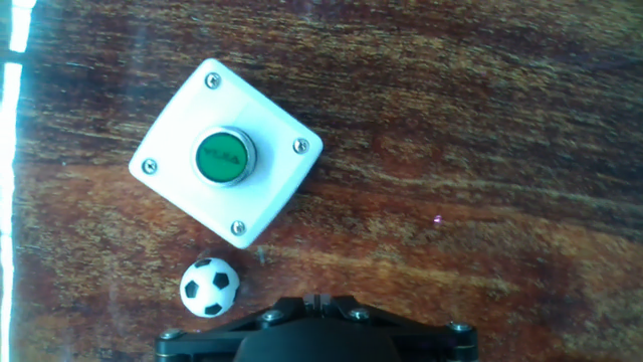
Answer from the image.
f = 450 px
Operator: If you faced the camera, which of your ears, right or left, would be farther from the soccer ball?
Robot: Left
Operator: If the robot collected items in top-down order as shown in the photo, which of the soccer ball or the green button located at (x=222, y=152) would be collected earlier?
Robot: The green button
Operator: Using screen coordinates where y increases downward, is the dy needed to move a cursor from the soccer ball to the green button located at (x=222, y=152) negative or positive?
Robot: Negative
